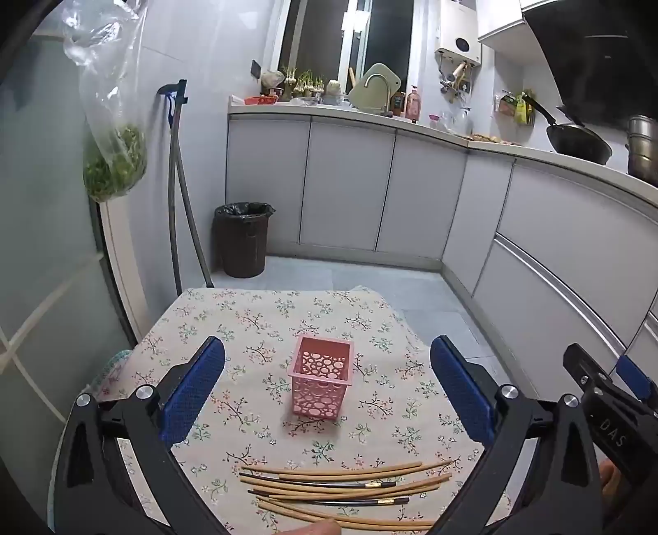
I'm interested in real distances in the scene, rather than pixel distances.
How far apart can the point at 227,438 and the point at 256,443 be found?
0.134ft

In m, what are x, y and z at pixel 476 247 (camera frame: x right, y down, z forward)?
(0.678, -0.098, 1.025)

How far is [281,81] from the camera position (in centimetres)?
133.8

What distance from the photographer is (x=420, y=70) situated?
4.403 ft

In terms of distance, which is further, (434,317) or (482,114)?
(482,114)

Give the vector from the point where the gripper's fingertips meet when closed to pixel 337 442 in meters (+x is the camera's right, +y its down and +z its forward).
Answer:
(0.012, 0.206, 0.162)

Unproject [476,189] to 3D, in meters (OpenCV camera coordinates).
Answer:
(0.703, -0.379, 1.017)

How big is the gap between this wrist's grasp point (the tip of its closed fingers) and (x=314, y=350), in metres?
0.235

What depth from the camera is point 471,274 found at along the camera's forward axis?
3.480ft

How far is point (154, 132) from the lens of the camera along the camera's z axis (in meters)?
0.507

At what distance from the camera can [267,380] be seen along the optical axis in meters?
0.373

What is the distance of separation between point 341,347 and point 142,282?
23.83 inches

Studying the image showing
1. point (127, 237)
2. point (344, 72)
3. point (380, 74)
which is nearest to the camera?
point (127, 237)

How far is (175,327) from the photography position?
1.436ft

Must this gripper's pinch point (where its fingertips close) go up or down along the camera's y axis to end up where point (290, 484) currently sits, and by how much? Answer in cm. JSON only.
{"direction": "down", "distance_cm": 23.3}

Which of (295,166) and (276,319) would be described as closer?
(276,319)

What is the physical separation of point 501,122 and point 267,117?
4.669 ft

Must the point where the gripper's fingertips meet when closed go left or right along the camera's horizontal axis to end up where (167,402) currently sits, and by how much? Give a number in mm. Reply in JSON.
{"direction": "left", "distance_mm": 49}

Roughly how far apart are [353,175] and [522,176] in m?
0.768

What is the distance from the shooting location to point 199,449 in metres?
0.243

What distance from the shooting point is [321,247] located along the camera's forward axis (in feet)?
4.370

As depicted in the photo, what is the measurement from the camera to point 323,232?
129.4 cm

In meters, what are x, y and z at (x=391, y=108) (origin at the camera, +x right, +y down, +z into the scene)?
(0.427, -1.088, 1.443)

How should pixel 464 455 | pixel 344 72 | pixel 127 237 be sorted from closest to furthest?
pixel 464 455 → pixel 127 237 → pixel 344 72

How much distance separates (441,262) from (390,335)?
40.95 inches

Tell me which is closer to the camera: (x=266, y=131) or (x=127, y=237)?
(x=127, y=237)

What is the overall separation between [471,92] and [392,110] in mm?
664
